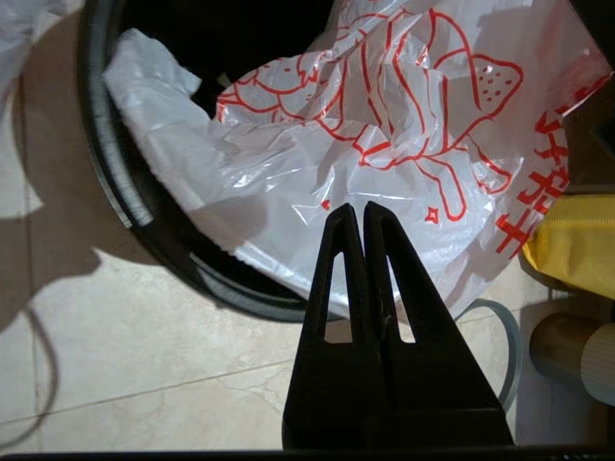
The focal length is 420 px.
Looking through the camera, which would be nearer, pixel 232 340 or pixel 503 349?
pixel 232 340

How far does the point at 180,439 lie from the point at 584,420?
37.85 inches

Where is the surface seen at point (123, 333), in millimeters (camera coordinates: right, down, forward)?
(-197, 109, 453)

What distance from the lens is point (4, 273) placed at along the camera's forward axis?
1.323 ft

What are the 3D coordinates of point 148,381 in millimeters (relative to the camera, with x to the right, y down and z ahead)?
(-177, 166, 467)

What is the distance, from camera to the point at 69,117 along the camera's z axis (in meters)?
0.424

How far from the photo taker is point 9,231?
0.404m

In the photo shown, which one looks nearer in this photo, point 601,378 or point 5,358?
point 5,358

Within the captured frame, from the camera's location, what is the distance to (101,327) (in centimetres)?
44.4

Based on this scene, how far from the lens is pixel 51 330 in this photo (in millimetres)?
422

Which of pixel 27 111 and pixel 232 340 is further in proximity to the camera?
pixel 232 340

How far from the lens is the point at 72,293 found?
0.430 meters

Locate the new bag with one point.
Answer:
(360, 160)

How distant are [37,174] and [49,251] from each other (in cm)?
7.6

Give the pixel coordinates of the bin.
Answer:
(124, 193)

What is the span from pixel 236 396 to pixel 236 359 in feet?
0.151

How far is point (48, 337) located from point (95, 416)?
0.097 m

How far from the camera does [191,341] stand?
0.489m

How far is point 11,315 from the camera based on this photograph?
1.334 feet
